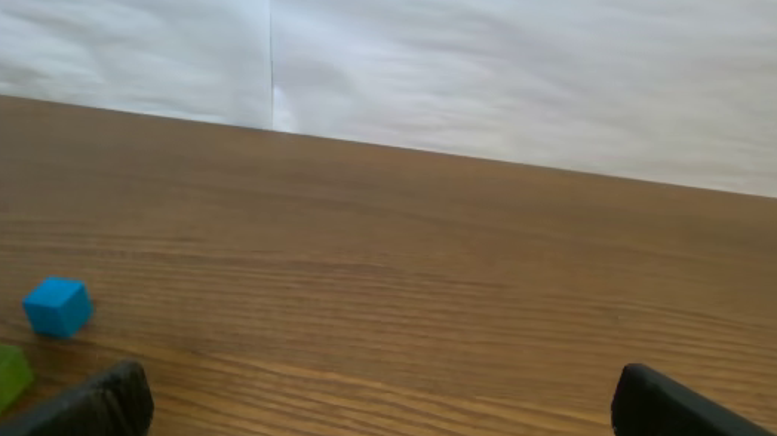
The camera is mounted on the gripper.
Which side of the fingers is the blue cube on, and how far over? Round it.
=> left 21 centimetres
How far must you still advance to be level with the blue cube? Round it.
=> 18 centimetres
